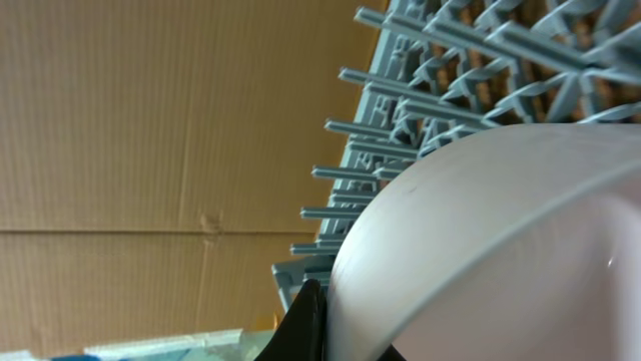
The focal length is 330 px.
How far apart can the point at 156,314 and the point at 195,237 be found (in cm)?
14.7

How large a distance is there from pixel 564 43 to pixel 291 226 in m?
0.40

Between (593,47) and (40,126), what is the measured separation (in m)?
0.49

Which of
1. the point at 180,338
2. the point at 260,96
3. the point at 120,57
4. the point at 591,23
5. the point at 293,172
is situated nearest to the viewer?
the point at 591,23

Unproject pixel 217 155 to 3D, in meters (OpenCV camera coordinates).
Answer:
(-0.137, -0.033, 0.422)

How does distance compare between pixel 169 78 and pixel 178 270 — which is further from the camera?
pixel 178 270

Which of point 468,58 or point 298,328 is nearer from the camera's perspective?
point 298,328

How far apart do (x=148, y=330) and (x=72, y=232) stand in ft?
0.65

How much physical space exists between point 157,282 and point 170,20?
0.35 metres

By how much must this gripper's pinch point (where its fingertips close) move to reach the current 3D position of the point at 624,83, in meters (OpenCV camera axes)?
(0.168, -0.088, 0.084)

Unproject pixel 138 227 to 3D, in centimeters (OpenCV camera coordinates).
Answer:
(-24.3, 6.1, 42.6)

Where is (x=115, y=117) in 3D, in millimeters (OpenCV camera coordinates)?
(-234, -71, 364)

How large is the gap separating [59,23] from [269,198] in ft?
0.98

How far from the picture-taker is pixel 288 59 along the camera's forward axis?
0.40 m

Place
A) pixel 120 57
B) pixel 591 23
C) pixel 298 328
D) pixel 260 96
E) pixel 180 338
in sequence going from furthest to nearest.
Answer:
pixel 180 338 → pixel 260 96 → pixel 120 57 → pixel 591 23 → pixel 298 328

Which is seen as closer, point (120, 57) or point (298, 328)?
point (298, 328)

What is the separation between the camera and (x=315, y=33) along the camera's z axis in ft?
1.31

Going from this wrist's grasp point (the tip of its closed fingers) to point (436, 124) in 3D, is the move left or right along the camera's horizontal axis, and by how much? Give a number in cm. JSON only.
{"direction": "right", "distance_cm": 10.1}

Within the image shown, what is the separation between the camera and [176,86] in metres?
0.37

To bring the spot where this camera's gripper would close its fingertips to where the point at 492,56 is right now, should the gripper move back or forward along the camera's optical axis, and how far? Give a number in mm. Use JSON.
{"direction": "forward", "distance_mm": 155}

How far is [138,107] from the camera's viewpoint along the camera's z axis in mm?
368

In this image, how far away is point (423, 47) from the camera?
33.1 centimetres

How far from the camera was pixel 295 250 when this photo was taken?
1.282 ft

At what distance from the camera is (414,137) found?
0.32m

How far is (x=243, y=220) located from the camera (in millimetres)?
474

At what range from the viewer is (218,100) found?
39.4cm

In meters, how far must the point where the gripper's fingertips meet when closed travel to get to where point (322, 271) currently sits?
0.33
